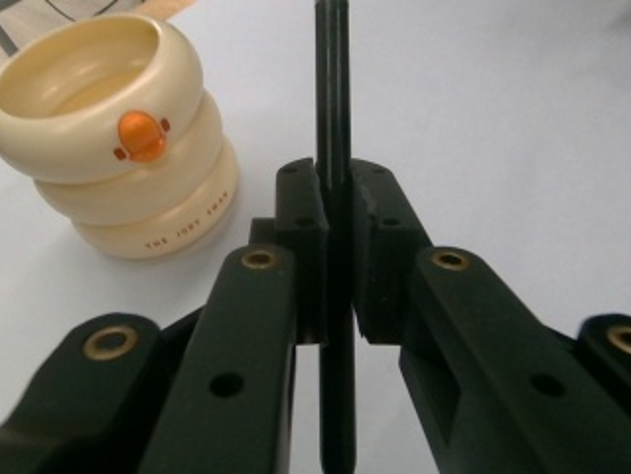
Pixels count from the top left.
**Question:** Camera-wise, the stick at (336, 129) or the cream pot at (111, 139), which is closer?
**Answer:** stick

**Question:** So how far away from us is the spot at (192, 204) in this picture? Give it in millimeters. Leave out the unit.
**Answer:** 226

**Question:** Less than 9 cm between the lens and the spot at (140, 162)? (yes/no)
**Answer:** No.

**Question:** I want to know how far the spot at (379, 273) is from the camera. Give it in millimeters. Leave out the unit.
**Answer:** 87

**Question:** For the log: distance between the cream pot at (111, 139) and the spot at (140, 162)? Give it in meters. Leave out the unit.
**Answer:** 0.016

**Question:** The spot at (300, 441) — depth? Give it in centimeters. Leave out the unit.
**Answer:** 18.3

